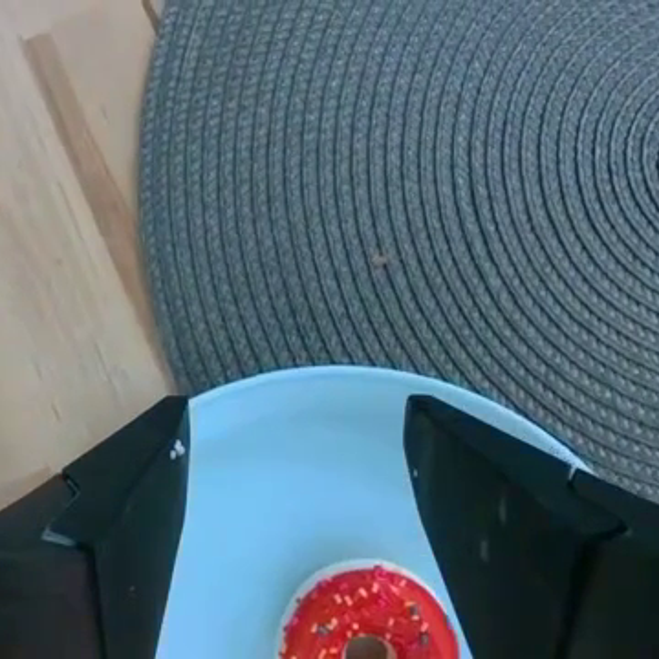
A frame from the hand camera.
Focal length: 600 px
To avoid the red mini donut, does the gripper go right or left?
Left.
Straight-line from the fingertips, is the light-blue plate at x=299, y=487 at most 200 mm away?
Yes.
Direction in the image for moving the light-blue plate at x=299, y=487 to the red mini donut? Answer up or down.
Down.
